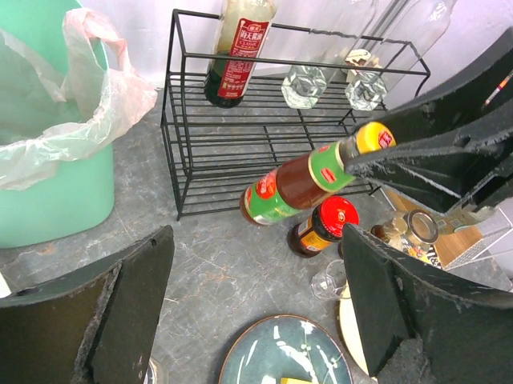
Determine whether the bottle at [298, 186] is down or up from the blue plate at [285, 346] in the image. Up
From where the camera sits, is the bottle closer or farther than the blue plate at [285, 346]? Closer
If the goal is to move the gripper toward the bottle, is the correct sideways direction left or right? Right
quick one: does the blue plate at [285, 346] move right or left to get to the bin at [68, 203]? Left
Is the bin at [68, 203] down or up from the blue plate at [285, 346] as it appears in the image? Up
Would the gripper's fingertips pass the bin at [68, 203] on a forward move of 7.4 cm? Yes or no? No
